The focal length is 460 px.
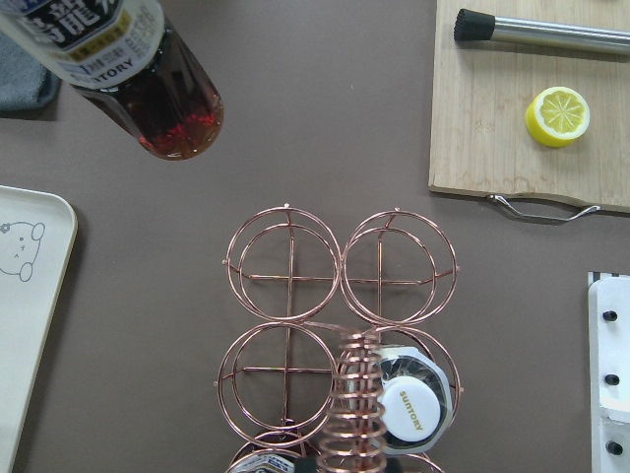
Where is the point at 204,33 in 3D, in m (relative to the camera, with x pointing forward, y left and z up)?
(0.510, 0.124, 0.229)

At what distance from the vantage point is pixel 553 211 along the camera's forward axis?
47.7cm

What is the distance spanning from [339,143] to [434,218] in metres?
0.13

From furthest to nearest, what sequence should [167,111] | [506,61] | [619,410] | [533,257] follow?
1. [506,61]
2. [533,257]
3. [619,410]
4. [167,111]

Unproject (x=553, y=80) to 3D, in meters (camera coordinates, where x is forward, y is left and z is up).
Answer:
(0.495, -0.258, 0.172)

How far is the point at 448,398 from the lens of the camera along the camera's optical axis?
31.6 cm

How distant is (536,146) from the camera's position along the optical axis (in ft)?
1.57

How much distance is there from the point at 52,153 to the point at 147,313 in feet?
0.65

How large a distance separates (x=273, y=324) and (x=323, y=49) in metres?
0.30

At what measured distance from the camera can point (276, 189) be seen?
0.47 meters

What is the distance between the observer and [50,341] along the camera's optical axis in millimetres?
437

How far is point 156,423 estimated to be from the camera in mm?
424

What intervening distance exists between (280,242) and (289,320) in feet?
0.26

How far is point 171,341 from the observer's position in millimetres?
440

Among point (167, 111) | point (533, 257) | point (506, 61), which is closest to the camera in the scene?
point (167, 111)

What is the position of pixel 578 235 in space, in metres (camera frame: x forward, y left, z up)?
(0.472, -0.271, 0.004)

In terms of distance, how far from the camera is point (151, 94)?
0.22m

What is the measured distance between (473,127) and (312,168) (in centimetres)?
17.4

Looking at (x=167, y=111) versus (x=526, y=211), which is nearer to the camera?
(x=167, y=111)

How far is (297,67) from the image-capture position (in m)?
0.50

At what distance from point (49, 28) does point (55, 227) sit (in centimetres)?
33.2

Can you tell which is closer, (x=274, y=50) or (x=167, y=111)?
(x=167, y=111)

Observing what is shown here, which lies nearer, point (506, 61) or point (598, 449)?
point (598, 449)
